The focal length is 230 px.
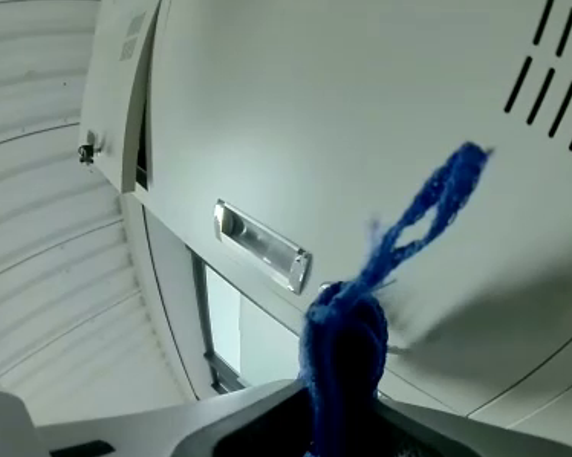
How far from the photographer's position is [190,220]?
267mm

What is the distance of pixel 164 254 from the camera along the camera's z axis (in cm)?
199.2

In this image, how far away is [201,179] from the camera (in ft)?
0.751

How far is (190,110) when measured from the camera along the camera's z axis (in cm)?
21.4

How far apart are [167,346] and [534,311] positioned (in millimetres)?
3142

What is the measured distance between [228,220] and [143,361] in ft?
9.533

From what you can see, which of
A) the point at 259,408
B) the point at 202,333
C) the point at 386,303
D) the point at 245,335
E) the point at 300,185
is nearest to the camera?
the point at 259,408

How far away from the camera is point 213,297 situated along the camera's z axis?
227.0 cm

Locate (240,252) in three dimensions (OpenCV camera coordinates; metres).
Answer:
(-0.042, 0.022, 0.219)

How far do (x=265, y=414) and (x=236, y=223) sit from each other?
166 millimetres

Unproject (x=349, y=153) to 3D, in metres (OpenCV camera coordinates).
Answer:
(0.034, -0.043, 0.127)

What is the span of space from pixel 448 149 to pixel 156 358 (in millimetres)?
3184

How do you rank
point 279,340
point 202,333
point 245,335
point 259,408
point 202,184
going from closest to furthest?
1. point 259,408
2. point 202,184
3. point 279,340
4. point 245,335
5. point 202,333

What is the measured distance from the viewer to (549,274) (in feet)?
0.216

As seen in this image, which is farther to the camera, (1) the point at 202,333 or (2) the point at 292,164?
(1) the point at 202,333

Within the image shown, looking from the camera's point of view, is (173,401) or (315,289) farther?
(173,401)

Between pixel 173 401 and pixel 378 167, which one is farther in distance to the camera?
pixel 173 401

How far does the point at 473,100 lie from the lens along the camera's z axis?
0.080 metres

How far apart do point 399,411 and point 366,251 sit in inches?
3.65

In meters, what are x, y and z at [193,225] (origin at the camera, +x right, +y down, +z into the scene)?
(-0.104, -0.005, 0.265)

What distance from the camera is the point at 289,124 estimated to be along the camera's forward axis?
14.8cm

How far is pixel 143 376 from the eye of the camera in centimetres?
223.4

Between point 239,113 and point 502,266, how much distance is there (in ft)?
0.649
